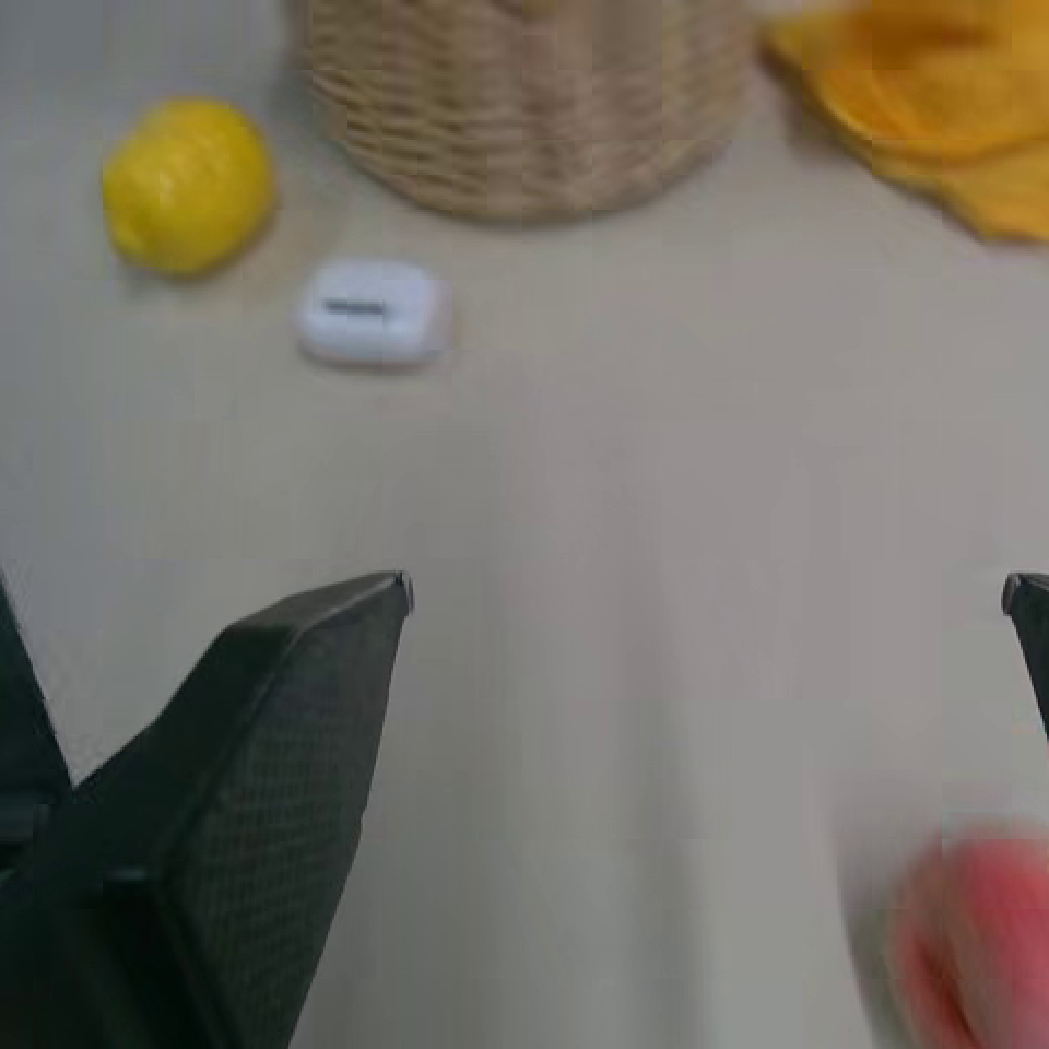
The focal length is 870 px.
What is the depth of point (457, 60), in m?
0.288
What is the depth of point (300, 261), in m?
0.340
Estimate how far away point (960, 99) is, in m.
0.383
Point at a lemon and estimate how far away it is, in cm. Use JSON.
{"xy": [189, 180], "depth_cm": 29.6}
